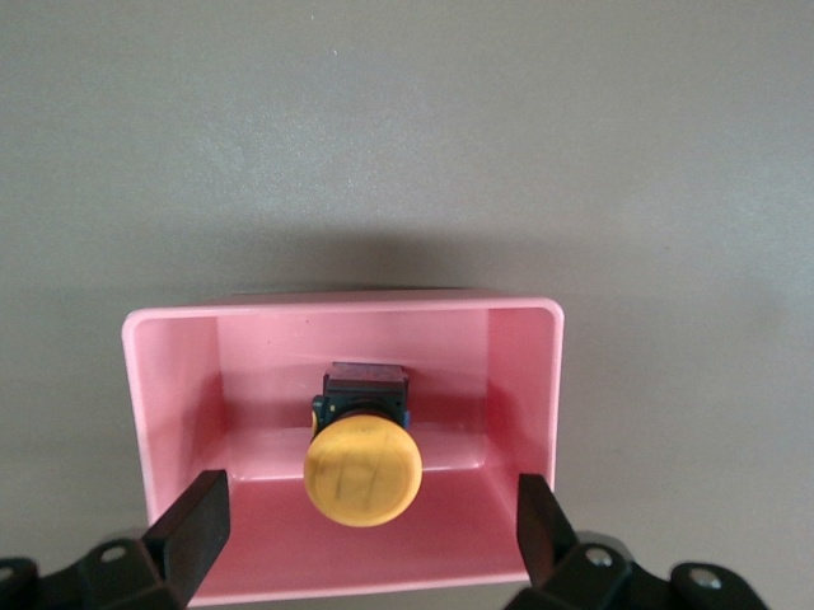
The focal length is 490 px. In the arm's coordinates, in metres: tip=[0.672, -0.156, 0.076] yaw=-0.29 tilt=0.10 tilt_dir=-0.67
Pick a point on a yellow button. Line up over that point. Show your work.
Yellow button: pixel (363, 474)
Going straight down, the gripper lands at: (377, 485)
Error right in the image ≈ -0.005 m
Error up in the image ≈ 0.006 m
Image right, in the arm's axes = (cos(yaw), sin(yaw)) = (cos(-0.29), sin(-0.29)) = (0.958, -0.286)
Image up, in the arm's axes = (-sin(yaw), cos(yaw)) = (0.286, 0.958)
Move = error right × image right + error up × image up = -0.005 × (0.958, -0.286) + 0.006 × (0.286, 0.958) = (-0.003, 0.007) m
Goal = tip + move = (0.672, -0.156) + (-0.003, 0.007) = (0.669, -0.149) m
Length of the move = √((-0.003)² + 0.007²) = 0.008 m
Lined up before the move (within 0.02 m)? 0.008 < 0.02, so yes
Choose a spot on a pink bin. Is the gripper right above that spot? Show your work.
Pink bin: pixel (172, 395)
Going straight down, the gripper lands at: (377, 485)
Error right in the image ≈ -0.073 m
Error up in the image ≈ 0.025 m
Image right, in the arm's axes = (cos(yaw), sin(yaw)) = (cos(-0.29), sin(-0.29)) = (0.958, -0.286)
Image up, in the arm's axes = (-sin(yaw), cos(yaw)) = (0.286, 0.958)
Move = error right × image right + error up × image up = -0.073 × (0.958, -0.286) + 0.025 × (0.286, 0.958) = (-0.063, 0.045) m
Goal = tip + move = (0.672, -0.156) + (-0.063, 0.045) = (0.609, -0.111) m
Length of the move = √((-0.063)² + 0.045²) = 0.077 m
Lined up (within 0.02 m)? 0.077 ≥ 0.02, so no
